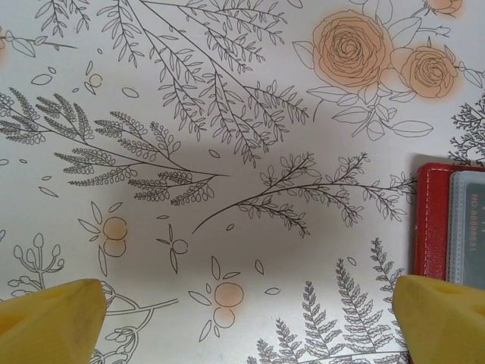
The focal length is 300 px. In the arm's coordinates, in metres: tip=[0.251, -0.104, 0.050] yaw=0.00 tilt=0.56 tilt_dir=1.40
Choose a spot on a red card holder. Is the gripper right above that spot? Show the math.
Red card holder: pixel (433, 174)
Spot straight below the gripper: (241, 267)
Gap right in the image: about 0.088 m
Gap up in the image: about 0.040 m
Image right, in the arm's axes = (cos(yaw), sin(yaw)) = (cos(0.00), sin(0.00)) = (1.000, 0.000)
Image up, in the arm's axes = (-sin(yaw), cos(yaw)) = (0.000, 1.000)
Move = gap right * image right + gap up * image up = 0.088 * (1.000, 0.000) + 0.040 * (0.000, 1.000) = (0.088, 0.040) m
Goal = tip + move = (0.251, -0.104) + (0.088, 0.040) = (0.339, -0.064) m
Length of the move = sqrt(0.088^2 + 0.040^2) = 0.097 m
Lined up (within 0.02 m)? 0.097 >= 0.02, so no
